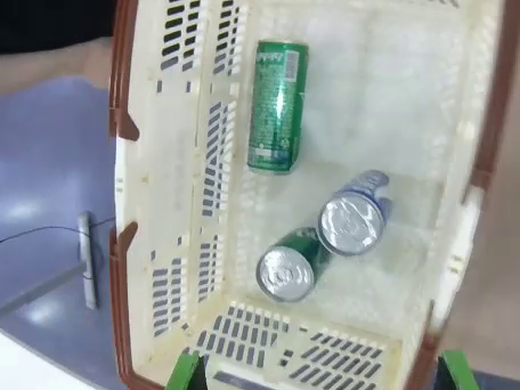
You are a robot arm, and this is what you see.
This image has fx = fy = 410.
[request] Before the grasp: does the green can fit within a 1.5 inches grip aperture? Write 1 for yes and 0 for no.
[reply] 0
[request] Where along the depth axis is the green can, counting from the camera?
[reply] Around 14.8 inches.
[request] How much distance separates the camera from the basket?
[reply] Somewhere near 14.3 inches.
